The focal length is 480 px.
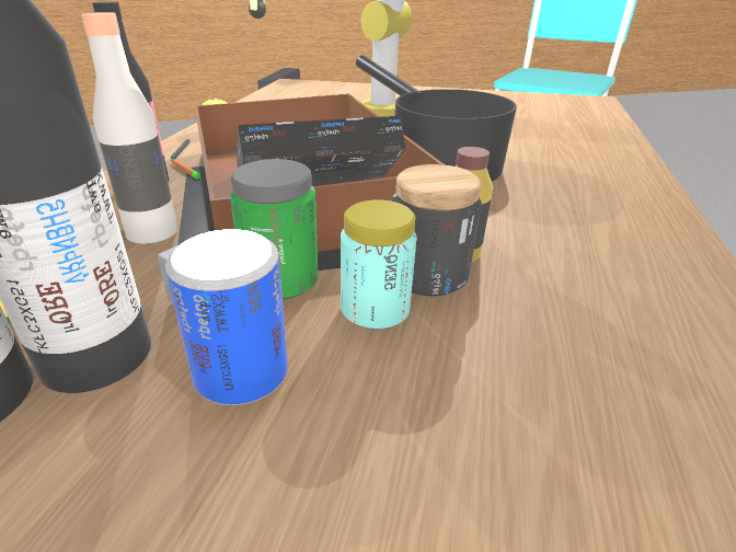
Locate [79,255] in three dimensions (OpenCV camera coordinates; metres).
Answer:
(-0.189, -0.013, 0.300)

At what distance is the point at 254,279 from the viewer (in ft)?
0.963

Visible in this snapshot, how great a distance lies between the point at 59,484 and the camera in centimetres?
28.6

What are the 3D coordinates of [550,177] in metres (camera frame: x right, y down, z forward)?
(0.266, -0.144, 0.727)

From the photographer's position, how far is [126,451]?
1.010 feet

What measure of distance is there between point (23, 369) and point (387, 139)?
0.409 metres

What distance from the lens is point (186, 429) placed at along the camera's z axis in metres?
0.325

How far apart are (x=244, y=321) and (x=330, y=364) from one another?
0.104 meters

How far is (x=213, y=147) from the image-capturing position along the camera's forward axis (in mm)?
791

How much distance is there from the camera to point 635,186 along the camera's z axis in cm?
70.5

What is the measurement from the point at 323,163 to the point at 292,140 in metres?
0.047

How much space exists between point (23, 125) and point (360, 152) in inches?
13.33

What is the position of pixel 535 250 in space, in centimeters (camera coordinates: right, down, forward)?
(18.3, -2.9, 54.7)

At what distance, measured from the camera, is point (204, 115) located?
760mm

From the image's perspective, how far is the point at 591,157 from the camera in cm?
80.5

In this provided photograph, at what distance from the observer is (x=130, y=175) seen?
49.1 cm
